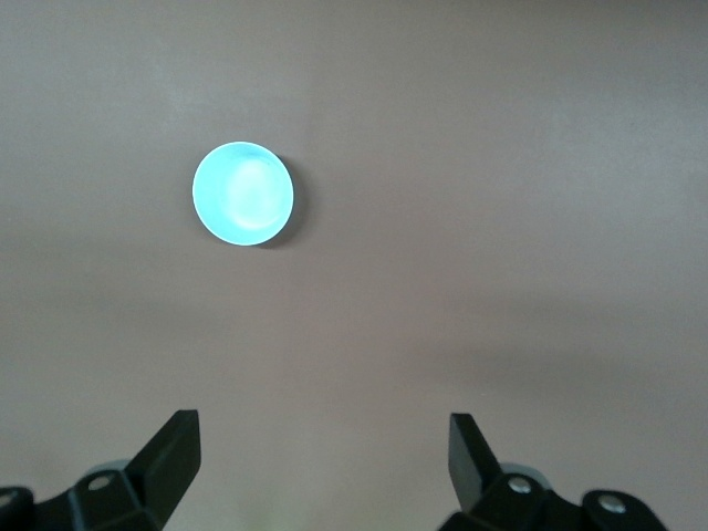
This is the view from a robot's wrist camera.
Q1. Is the blue bowl at (245,191) on the gripper's right or left side?
A1. left

Q2. After a 9.5in push forward along its pointing axis, is the end effector still shy of the blue bowl at (245,191)?
A2. Yes

